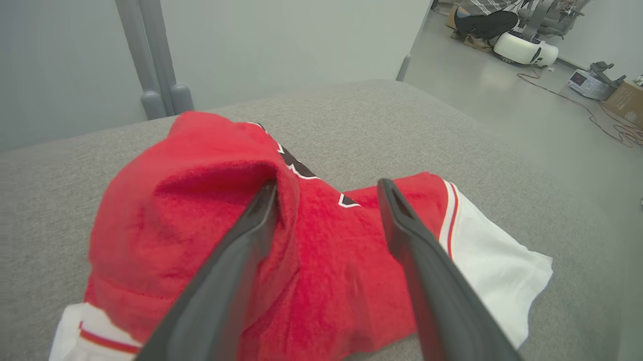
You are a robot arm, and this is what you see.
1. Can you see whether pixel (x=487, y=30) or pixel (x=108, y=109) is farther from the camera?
pixel (x=487, y=30)
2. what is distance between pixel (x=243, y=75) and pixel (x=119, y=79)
27 cm
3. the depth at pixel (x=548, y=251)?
22 cm
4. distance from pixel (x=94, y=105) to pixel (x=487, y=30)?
249 cm
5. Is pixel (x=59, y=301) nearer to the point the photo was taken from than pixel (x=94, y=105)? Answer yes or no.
yes
